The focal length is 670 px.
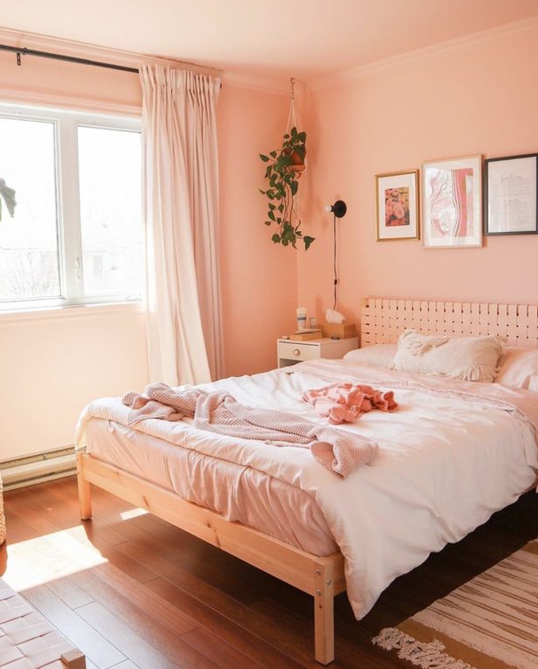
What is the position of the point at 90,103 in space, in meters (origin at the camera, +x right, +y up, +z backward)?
(-1.13, 1.46, -4.20)

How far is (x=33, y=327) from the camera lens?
409cm

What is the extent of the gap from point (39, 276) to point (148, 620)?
2.47 meters

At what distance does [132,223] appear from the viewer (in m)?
4.63

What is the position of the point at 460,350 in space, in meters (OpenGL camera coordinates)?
(1.07, -0.09, -3.73)

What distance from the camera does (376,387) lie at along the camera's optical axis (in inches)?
144

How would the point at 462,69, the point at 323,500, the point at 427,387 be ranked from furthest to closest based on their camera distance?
the point at 462,69, the point at 427,387, the point at 323,500

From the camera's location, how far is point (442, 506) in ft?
8.19

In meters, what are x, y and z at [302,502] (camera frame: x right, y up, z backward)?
(0.11, -0.56, -2.23)

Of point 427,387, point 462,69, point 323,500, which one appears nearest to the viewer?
point 323,500

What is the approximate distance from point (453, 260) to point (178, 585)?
272 cm

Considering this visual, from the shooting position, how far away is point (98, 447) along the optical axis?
11.0 feet

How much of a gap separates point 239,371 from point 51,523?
6.61ft

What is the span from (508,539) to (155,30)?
10.9 feet

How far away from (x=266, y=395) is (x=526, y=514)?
1.43 m

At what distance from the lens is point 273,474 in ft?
7.66

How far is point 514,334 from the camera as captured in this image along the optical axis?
13.2 ft

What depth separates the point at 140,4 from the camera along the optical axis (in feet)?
11.3

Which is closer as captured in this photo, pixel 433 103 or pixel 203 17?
pixel 203 17

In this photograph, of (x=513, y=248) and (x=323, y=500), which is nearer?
(x=323, y=500)

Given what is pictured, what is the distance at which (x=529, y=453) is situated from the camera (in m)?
3.02

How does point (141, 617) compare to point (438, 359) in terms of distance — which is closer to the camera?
point (141, 617)

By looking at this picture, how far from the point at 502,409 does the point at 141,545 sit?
180 cm
